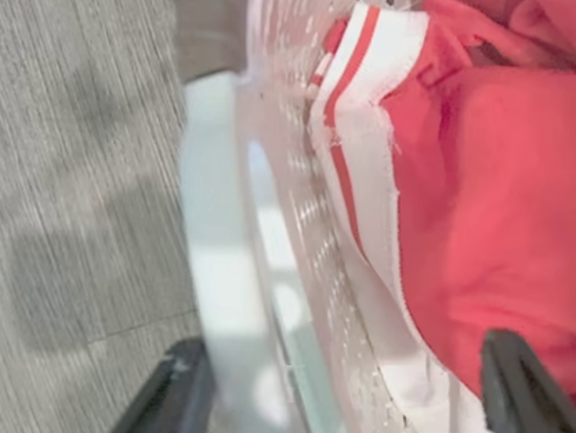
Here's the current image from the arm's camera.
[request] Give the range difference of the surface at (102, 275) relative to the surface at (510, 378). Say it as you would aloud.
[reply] Nineteen centimetres
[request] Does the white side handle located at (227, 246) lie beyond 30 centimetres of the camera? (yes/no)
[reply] No
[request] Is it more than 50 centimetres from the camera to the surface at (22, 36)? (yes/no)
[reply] No
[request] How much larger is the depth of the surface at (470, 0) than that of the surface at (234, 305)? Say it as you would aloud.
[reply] Eleven centimetres
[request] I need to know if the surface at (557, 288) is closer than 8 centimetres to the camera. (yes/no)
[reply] No
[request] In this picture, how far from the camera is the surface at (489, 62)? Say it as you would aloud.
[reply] Twenty-one centimetres
